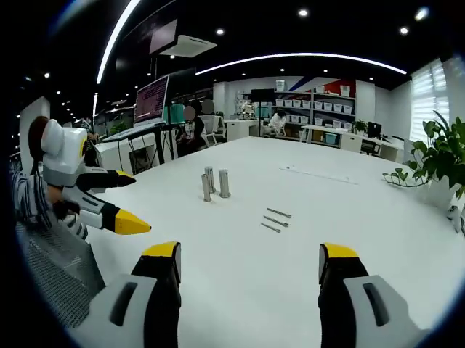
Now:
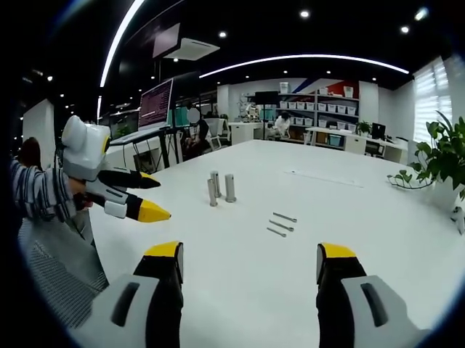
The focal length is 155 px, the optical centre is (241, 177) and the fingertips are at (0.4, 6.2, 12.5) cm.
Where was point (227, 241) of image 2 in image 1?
[221, 237]
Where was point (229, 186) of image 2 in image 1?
[223, 182]
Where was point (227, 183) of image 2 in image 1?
[221, 178]
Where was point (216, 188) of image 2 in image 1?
[211, 183]
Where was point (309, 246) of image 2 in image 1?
[304, 242]
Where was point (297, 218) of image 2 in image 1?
[292, 214]
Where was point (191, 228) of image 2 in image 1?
[186, 224]
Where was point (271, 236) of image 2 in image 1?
[265, 232]
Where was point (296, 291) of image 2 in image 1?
[292, 289]
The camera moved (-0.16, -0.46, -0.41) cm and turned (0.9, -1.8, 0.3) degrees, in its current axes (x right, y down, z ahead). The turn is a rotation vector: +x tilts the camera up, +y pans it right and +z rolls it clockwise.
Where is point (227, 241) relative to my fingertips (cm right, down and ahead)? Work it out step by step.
In image 1: (221, 237)
Lens distortion: small
Without the rotation = (221, 237) rotated by (-0.9, 1.8, -0.3) degrees = (226, 240)
Shift in x = 226 - 227 = -1 px, too small to triangulate
Depth by eye ≈ 24.0 cm
Right of the camera ≈ -2.3 cm
Down from the camera ≈ 10.6 cm
Offset = (right, down, depth) - fingertips = (-2.3, 10.6, 24.0) - (0.4, 6.2, 12.5) = (-2.7, 4.4, 11.5) cm
Between the fingers? no
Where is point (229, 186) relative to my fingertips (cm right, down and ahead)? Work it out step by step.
In image 1: (223, 182)
Lens distortion: small
Without the rotation = (223, 182) rotated by (-0.9, 1.8, -0.3) degrees = (228, 185)
Shift in x = 228 - 229 = -1 px, too small to triangulate
Depth by eye ≈ 34.6 cm
Right of the camera ≈ -2.8 cm
Down from the camera ≈ 2.1 cm
Offset = (right, down, depth) - fingertips = (-2.8, 2.1, 34.6) - (0.4, 6.2, 12.5) = (-3.2, -4.1, 22.1) cm
Between the fingers? no
